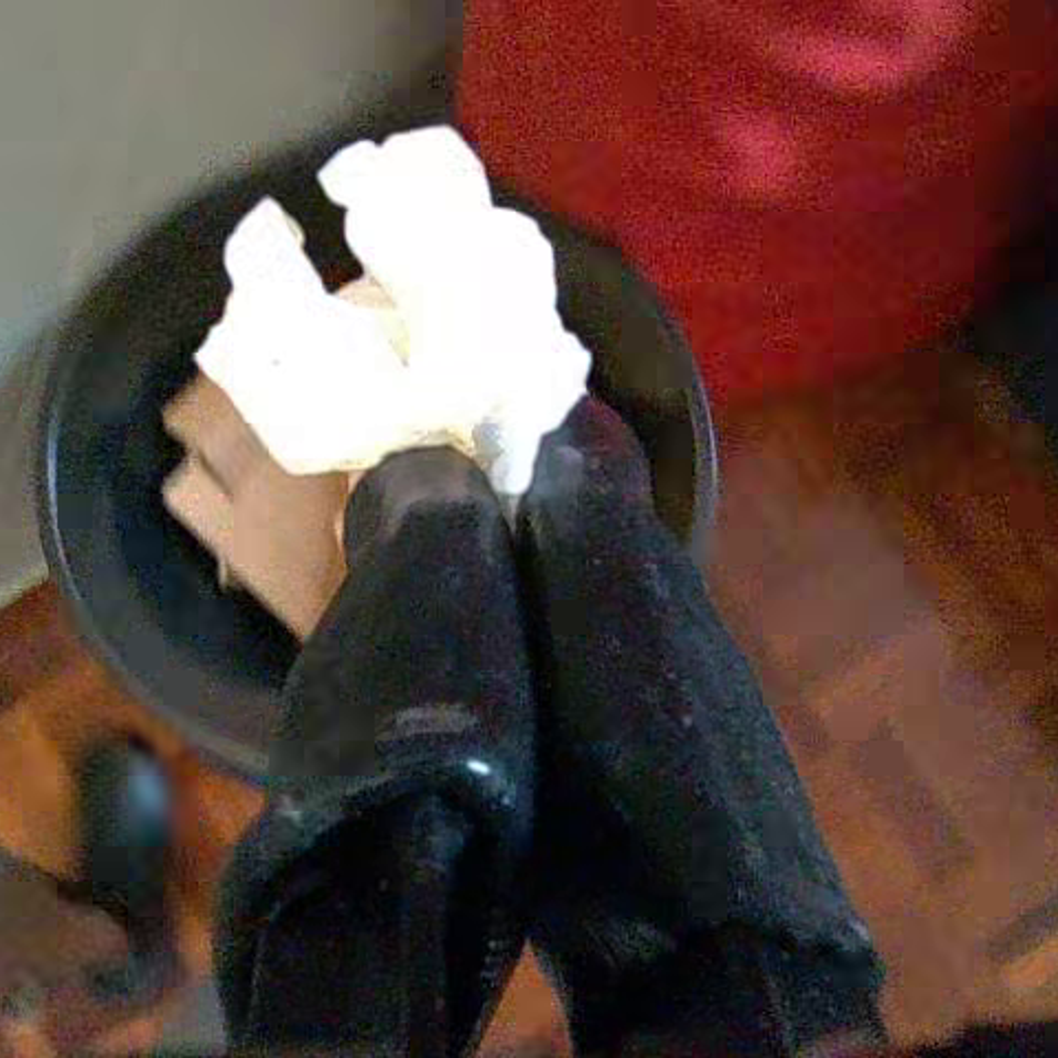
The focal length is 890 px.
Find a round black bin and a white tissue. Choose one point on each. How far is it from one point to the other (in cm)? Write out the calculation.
Round black bin: at (144, 329), depth ≈ 44.8 cm
White tissue: at (448, 347), depth ≈ 8.9 cm
Difference across the image ≈ 18.3 cm
Depth difference = 44.8 - 8.9 = 35.9 cm
Distance = √(difference across the image² + depth difference²) = √(18.3² + 35.9²) = 40.3 cm
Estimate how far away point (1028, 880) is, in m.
0.658
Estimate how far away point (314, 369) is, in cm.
9.3
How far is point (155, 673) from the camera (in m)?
0.403
